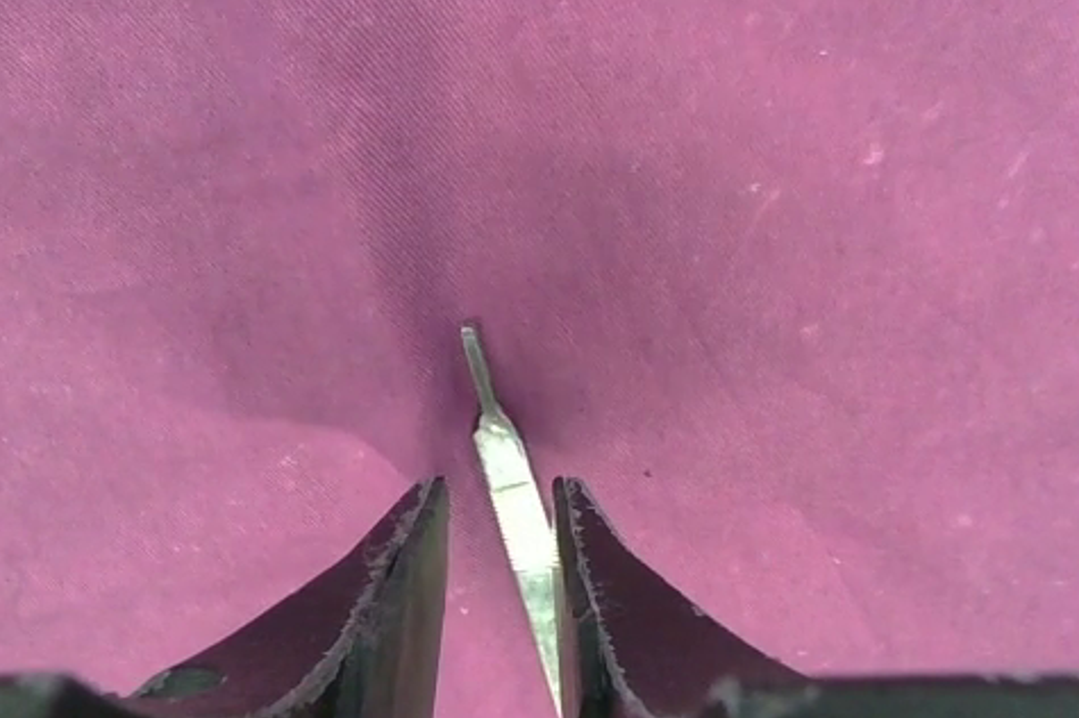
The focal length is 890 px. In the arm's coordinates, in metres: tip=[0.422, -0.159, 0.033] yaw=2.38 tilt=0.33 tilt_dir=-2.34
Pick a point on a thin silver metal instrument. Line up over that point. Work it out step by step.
Thin silver metal instrument: at (514, 489)
Spot straight below the gripper: (504, 441)
Offset right in the image ≈ 0.001 m
Offset up in the image ≈ -0.011 m
Image right, in the arm's axes = (cos(yaw), sin(yaw)) = (cos(2.38), sin(2.38)) = (-0.724, 0.690)
Image up, in the arm's axes = (-sin(yaw), cos(yaw)) = (-0.690, -0.724)
Move = offset right × image right + offset up × image up = 0.001 × (-0.724, 0.690) + (-0.011) × (-0.690, -0.724) = (0.007, 0.009) m
Goal = tip + move = (0.422, -0.159) + (0.007, 0.009) = (0.429, -0.150) m
Length of the move = √(0.007² + 0.009²) = 0.011 m
Lined up to begin with (within 0.02 m)? 0.011 < 0.02, so yes
